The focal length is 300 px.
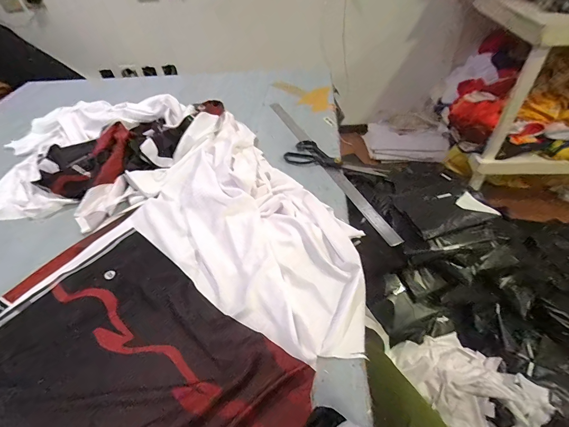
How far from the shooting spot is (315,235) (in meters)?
0.551

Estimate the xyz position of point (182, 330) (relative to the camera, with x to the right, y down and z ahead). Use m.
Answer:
(-0.157, 0.179, 0.466)

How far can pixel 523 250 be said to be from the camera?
1.005 m

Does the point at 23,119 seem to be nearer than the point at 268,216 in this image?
No

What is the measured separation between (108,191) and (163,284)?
296mm

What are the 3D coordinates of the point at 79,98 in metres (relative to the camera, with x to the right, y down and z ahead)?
(-0.793, -0.446, 1.172)

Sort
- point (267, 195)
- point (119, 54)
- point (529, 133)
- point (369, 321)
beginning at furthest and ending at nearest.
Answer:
point (119, 54) > point (529, 133) > point (369, 321) > point (267, 195)

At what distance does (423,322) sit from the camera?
3.186 ft

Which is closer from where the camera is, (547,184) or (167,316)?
(167,316)

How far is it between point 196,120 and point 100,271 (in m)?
0.406

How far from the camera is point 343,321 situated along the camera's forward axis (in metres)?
0.457

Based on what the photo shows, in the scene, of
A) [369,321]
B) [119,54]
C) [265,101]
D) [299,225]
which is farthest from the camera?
[119,54]

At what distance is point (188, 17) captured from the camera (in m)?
1.730

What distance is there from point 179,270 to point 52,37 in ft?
6.934

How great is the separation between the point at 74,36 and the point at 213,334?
7.248ft

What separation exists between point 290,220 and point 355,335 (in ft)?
0.747

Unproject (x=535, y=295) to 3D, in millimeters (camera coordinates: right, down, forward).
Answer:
(828, 270, 1002)

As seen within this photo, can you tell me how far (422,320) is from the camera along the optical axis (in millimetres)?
974

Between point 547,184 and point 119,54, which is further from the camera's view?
point 119,54

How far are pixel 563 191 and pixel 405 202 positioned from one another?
93.7 centimetres

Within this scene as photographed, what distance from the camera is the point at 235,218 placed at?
1.907ft

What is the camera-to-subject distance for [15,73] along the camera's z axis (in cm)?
170.7

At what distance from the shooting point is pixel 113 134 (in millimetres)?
729
